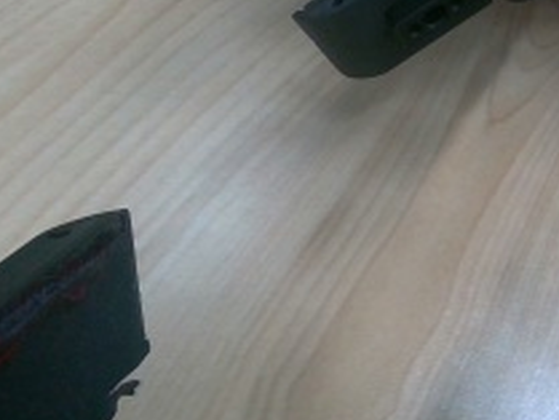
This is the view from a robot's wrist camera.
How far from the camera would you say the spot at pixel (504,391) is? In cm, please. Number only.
13
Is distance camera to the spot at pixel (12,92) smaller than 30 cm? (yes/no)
yes
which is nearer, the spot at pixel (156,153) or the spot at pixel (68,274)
spot at pixel (68,274)
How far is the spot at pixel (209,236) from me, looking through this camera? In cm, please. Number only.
15
